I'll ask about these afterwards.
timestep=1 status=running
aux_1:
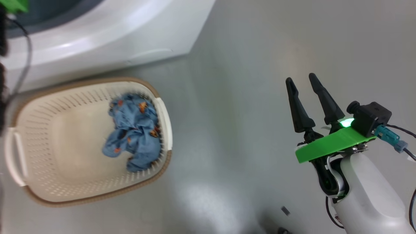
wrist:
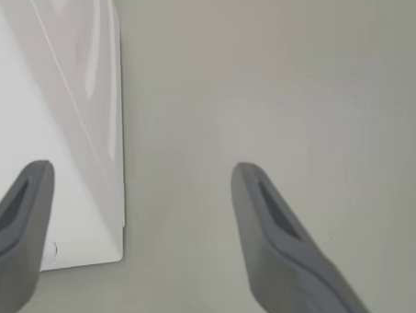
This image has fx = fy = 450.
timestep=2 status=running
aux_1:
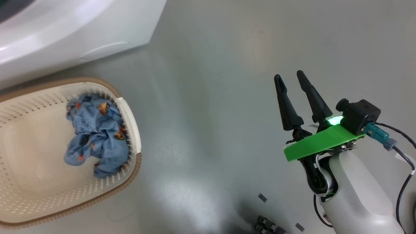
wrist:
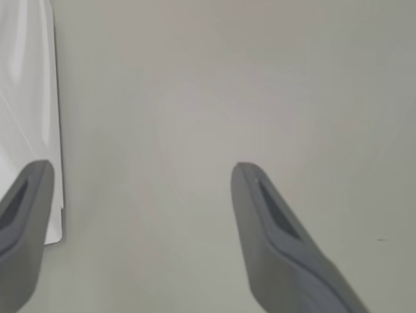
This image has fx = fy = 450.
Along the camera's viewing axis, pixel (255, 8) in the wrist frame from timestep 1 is 26.6 in out.
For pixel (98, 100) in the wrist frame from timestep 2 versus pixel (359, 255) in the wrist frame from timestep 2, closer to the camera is pixel (359, 255) in the wrist frame from timestep 2.
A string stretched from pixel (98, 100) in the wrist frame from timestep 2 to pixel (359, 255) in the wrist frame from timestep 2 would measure 13.2 in.
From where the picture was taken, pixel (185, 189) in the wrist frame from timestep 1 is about 20.1 in away.
